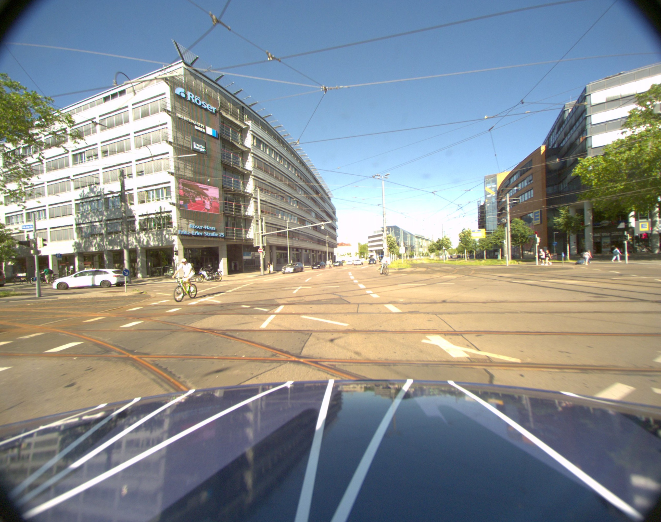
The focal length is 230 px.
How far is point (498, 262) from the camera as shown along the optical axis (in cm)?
3140

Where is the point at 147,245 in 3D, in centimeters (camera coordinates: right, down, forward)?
(-2149, -212, 2712)

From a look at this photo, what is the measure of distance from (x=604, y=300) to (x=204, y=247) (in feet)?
124

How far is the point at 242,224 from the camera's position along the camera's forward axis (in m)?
34.4

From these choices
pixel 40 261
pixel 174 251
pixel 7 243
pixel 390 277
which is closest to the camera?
pixel 390 277

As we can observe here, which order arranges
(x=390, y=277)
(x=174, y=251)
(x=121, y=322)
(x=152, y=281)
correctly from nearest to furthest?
1. (x=121, y=322)
2. (x=390, y=277)
3. (x=152, y=281)
4. (x=174, y=251)

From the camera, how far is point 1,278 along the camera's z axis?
23.9m

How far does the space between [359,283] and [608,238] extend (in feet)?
190

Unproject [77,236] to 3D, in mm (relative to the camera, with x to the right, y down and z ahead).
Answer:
(-34192, -3636, 31249)

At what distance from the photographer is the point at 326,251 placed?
242 ft

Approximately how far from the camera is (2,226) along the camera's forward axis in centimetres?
3183

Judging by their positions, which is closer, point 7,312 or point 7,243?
point 7,312

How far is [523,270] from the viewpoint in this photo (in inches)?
781

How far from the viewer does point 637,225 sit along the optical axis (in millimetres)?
45883

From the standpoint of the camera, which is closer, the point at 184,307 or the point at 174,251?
the point at 184,307

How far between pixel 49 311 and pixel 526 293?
1902cm

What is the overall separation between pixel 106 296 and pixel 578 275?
91.2 ft

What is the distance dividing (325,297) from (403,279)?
7573 mm

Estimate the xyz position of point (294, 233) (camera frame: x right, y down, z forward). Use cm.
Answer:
(-718, -583, 4459)

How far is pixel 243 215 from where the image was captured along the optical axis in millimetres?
31749

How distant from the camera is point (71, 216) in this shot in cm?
3160

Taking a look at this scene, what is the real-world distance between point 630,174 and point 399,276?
35.5m

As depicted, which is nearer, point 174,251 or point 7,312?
point 7,312
